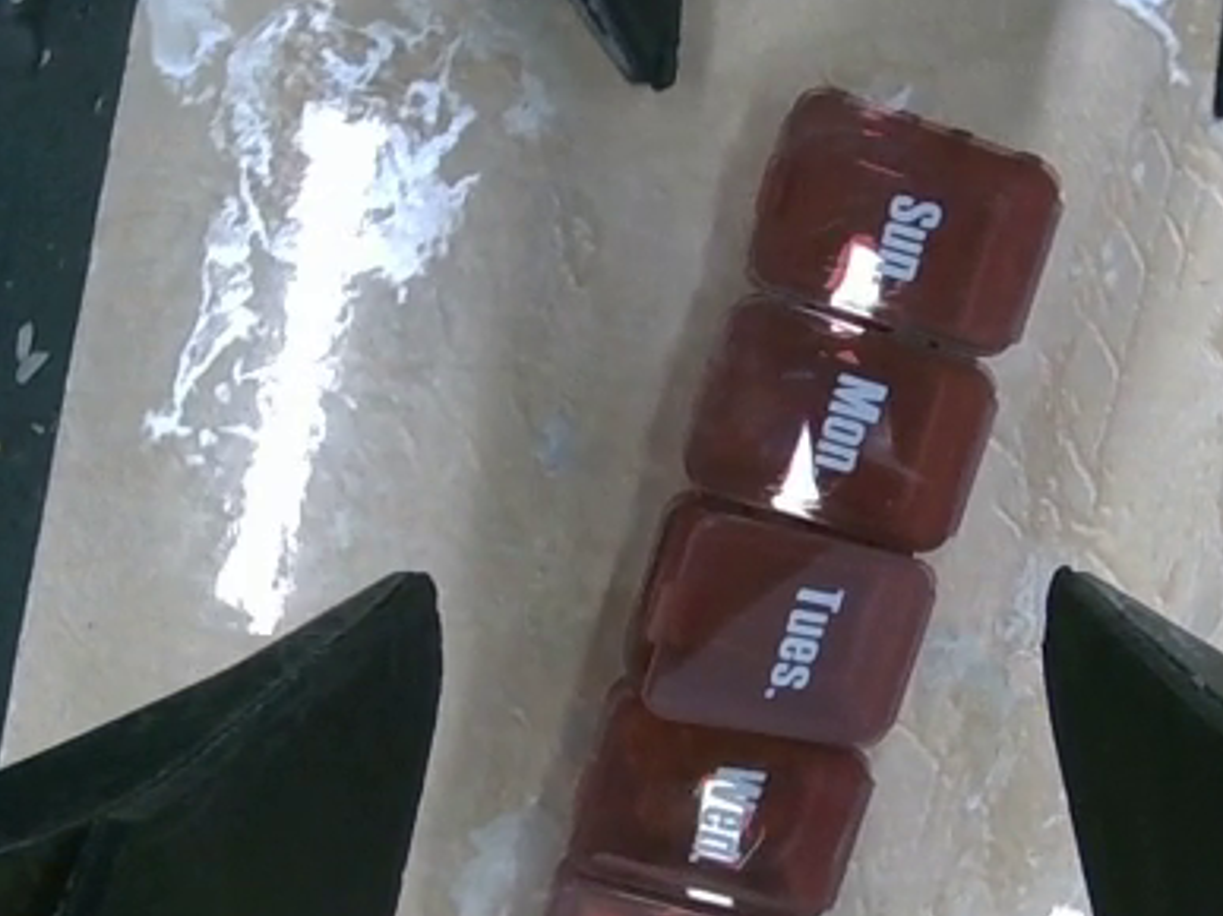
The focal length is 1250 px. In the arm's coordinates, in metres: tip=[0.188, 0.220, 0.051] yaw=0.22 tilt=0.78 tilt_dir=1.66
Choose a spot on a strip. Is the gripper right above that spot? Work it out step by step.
Strip: at (810, 592)
Where the gripper would land: (726, 575)
Offset right in the picture ≈ 0.011 m
Offset up in the picture ≈ -0.002 m
Picture right, in the arm's axes = (cos(yaw), sin(yaw)) = (cos(0.22), sin(0.22)) = (0.976, 0.218)
Picture up, in the arm's axes = (-sin(yaw), cos(yaw)) = (-0.218, 0.976)
Move = offset right × picture right + offset up × picture up = 0.011 × (0.976, 0.218) + (-0.002) × (-0.218, 0.976) = (0.011, 0.000) m
Target = tip + move = (0.188, 0.220) + (0.011, 0.000) = (0.199, 0.220) m
Length of the move = √(0.011² + 0.000²) = 0.011 m
Lined up (within 0.02 m)? 0.011 < 0.02, so yes
